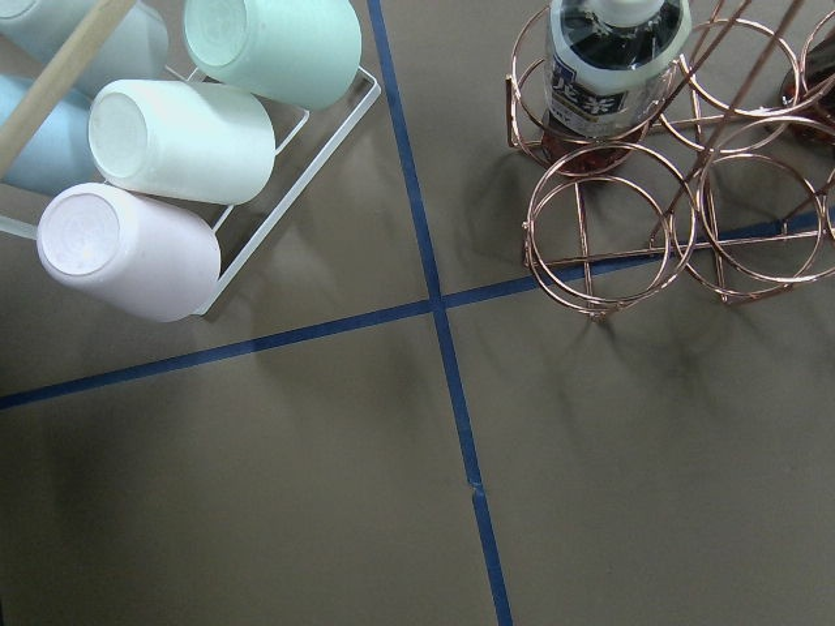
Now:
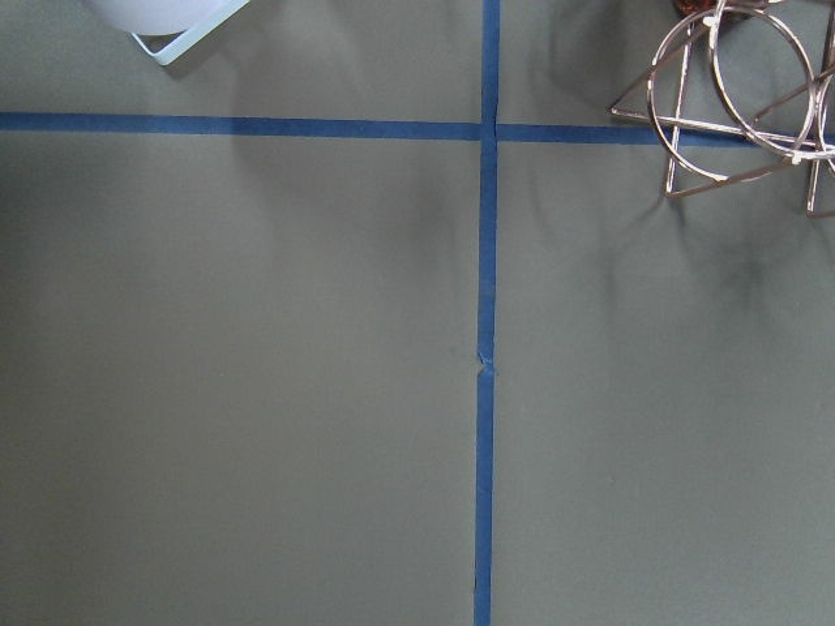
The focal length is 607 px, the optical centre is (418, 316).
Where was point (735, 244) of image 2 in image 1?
[665, 344]
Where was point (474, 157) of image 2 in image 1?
[430, 325]
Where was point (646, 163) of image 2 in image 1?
[569, 296]
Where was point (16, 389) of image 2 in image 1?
[141, 568]
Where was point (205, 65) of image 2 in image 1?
[228, 308]
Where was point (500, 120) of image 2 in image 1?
[443, 293]
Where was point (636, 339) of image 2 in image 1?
[598, 442]
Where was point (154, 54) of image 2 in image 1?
[196, 310]
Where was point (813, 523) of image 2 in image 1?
[817, 581]
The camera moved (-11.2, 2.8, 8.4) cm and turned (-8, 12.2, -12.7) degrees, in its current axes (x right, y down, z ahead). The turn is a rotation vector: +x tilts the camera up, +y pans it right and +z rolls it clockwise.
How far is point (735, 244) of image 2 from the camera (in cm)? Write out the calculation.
Match in image 1: (665, 344)
Lens distortion: small
Corrected for the turn = (665, 344) rotated by (8, -12.2, 12.7) degrees = (523, 297)
Disparity in x = 523 - 735 = -212 px
Pixels from centre = 523 - 418 = 105 px
Depth = (focal length × move right - pixels from centre × move ahead) / disparity = (607 × (-11.2) - 105 × 8.4) / (-212) = (-6798.4 - 882) / (-212) = -7680.4 / (-212) = 36.2 cm
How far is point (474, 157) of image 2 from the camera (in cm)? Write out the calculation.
Match in image 1: (430, 325)
Lens distortion: small
Corrected for the turn = (430, 325) rotated by (8, -12.2, 12.7) degrees = (307, 227)
Disparity in x = 307 - 474 = -167 px
Pixels from centre = 307 - 418 = -111 px
Depth = (focal length × move right - pixels from centre × move ahead) / disparity = (607 × (-11.2) - (-111) × 8.4) / (-167) = (-6798.4 - (-932.4)) / (-167) = -5866 / (-167) = 35.1 cm
